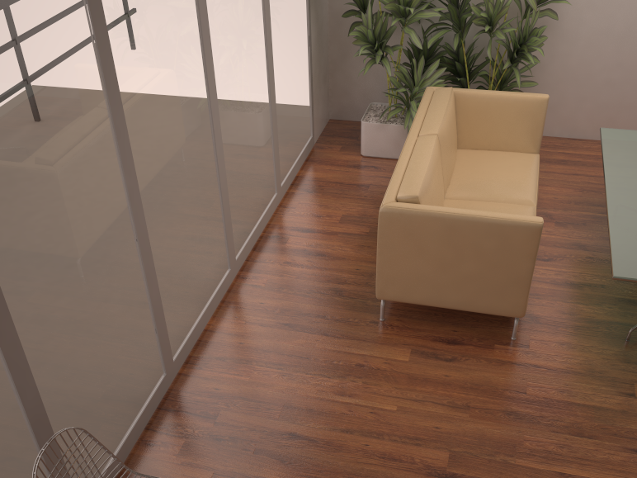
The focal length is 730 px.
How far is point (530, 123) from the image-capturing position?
209 inches

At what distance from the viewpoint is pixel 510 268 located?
13.1 ft

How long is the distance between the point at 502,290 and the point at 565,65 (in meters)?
2.88

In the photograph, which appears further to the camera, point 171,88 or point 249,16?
point 249,16

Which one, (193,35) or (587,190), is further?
(587,190)

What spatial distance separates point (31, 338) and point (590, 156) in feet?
16.2

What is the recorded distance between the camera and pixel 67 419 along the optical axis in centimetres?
298

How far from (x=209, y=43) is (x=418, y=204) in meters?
1.42

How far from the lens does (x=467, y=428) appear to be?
12.1ft

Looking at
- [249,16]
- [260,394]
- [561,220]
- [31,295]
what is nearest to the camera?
[31,295]

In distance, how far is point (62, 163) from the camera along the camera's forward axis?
2790 millimetres

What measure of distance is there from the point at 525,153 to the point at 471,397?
7.21 ft

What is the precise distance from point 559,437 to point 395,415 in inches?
32.5

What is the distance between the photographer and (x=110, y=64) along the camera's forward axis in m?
3.06

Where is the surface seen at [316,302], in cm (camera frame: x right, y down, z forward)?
(-1, 40, 460)

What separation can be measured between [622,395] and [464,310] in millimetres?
952

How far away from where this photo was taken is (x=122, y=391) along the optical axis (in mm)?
3435

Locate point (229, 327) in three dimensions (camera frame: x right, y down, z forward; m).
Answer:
(-0.54, 0.54, 4.41)

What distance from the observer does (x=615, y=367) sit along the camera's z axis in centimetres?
404

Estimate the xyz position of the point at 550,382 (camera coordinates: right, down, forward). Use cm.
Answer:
(127, 78, 395)

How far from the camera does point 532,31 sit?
5507mm

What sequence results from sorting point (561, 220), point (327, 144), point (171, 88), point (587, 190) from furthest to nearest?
point (327, 144) > point (587, 190) > point (561, 220) > point (171, 88)

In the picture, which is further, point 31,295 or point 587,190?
point 587,190
